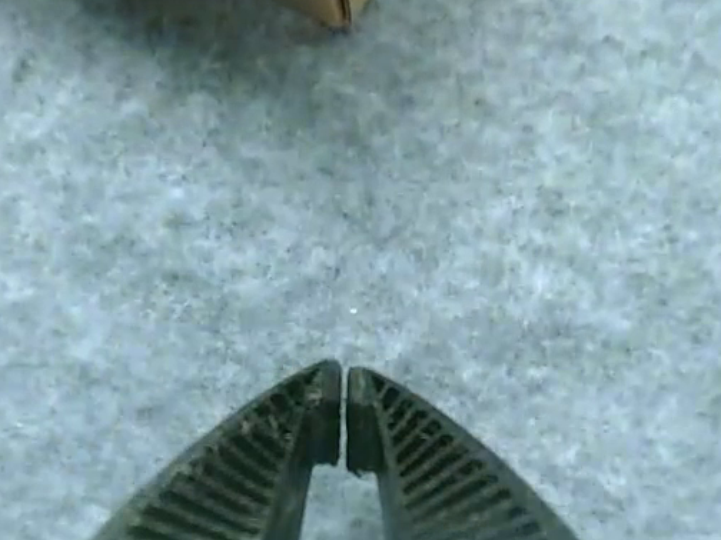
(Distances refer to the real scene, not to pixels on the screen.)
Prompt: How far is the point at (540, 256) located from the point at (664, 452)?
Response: Approximately 4.8 centimetres.

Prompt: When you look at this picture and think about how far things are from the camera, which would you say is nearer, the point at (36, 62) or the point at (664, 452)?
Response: The point at (664, 452).

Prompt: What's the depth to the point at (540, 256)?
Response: Approximately 14.2 centimetres.

